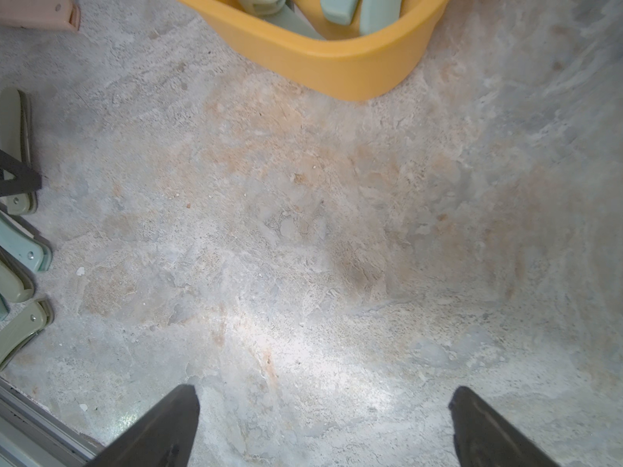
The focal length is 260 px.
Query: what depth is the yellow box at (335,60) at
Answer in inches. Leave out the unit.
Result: 4.4
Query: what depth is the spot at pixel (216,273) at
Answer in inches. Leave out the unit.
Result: 7.9
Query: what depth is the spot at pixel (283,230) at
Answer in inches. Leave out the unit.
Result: 7.3
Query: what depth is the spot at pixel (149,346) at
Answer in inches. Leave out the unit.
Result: 8.5
